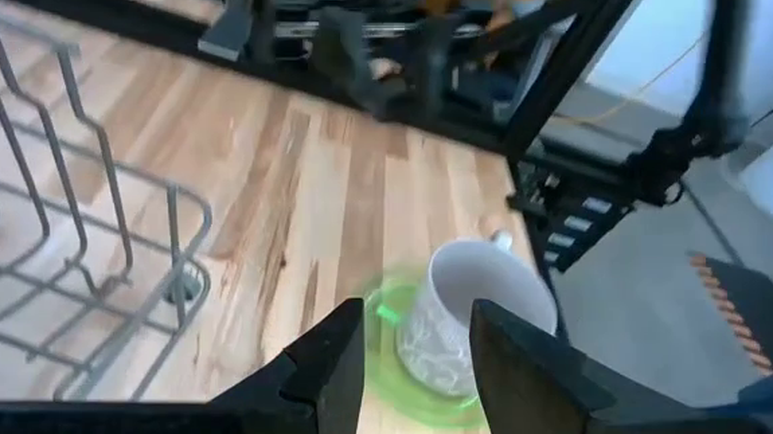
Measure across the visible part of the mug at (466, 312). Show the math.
True size ≈ 12.7 cm
Opposite edges: (403, 362), (527, 266)
Size in pixels = √((527 - 403)² + (362 - 266)²) = 157 px
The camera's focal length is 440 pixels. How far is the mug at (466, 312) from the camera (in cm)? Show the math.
Distance from the camera = focal length × true size / size in pixels = 440 × 12.7 / 157 = 35.6 cm
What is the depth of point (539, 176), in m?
0.674
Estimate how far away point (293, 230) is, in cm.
42.9
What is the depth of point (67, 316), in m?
0.311
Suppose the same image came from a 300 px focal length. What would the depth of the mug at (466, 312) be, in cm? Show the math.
Distance from the camera = focal length × true size / size in pixels = 300 × 12.7 / 157 = 24.3 cm
